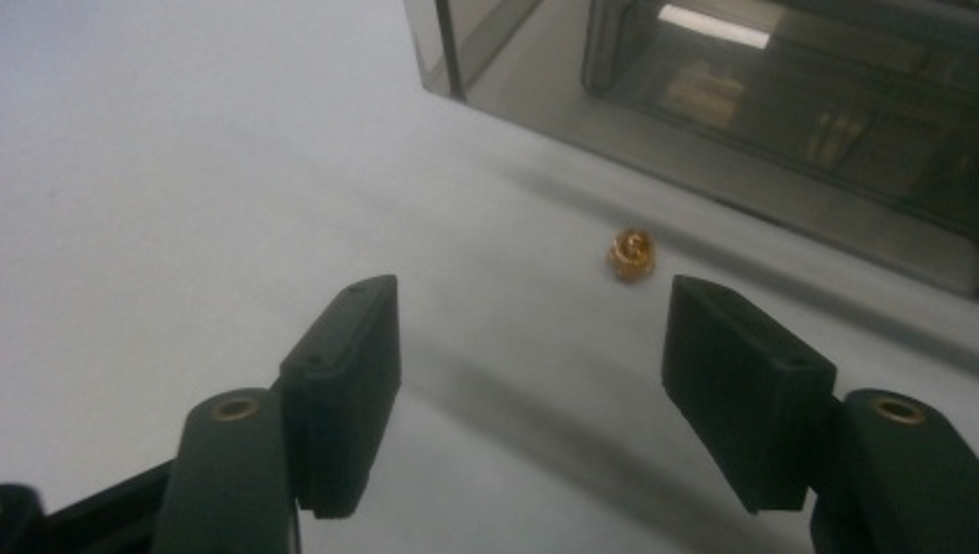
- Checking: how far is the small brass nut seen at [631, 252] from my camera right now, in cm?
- Approximately 13.9 cm.
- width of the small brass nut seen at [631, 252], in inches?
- 0.5 in, roughly.
